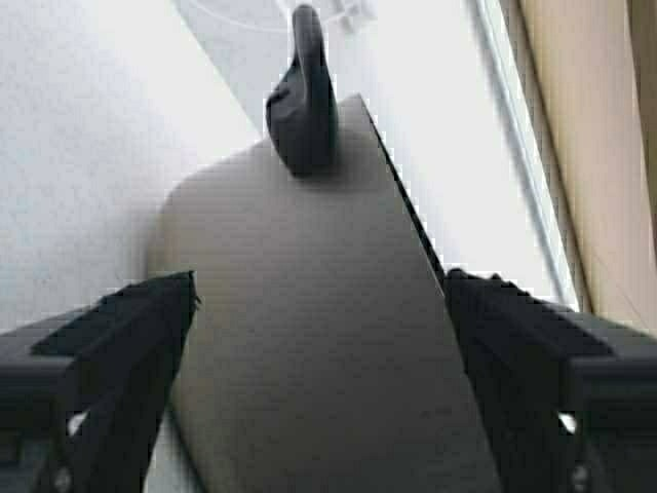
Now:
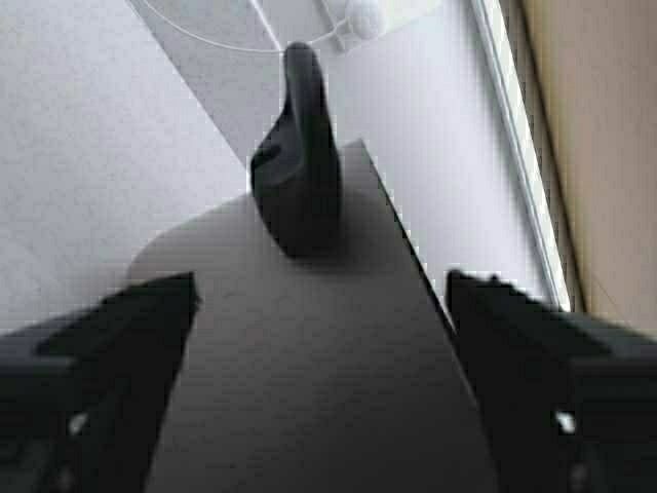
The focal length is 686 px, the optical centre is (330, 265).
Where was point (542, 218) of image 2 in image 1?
[542, 193]
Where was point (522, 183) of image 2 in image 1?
[521, 156]
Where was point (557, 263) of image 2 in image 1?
[558, 236]
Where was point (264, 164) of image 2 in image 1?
[277, 103]
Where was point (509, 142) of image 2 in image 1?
[509, 117]
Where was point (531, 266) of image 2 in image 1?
[531, 233]
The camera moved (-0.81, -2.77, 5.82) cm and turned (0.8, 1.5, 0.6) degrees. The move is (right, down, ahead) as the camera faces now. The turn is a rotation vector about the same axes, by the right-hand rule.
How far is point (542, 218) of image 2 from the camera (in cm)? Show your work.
In image 1: (542, 193)
Lens distortion: small
Without the rotation = (542, 193) rotated by (-0.8, -1.5, -0.6) degrees = (521, 201)
Shift in x = 521 - 542 = -21 px
Pixels from centre = 521 - 330 = 191 px
Depth = (focal length * move right - pixels from centre * move ahead) / shift = (686 * (-0.81) - 191 * 5.82) / (-21) = (-555.66 - 1111.62) / (-21) = -1667.28 / (-21) = 79.4 cm
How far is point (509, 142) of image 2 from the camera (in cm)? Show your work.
In image 1: (509, 117)
Lens distortion: small
Without the rotation = (509, 117) rotated by (-0.8, -1.5, -0.6) degrees = (488, 126)
Shift in x = 488 - 509 = -21 px
Pixels from centre = 488 - 330 = 158 px
Depth = (focal length * move right - pixels from centre * move ahead) / shift = (686 * (-0.81) - 158 * 5.82) / (-21) = (-555.66 - 919.56) / (-21) = -1475.22 / (-21) = 70.2 cm
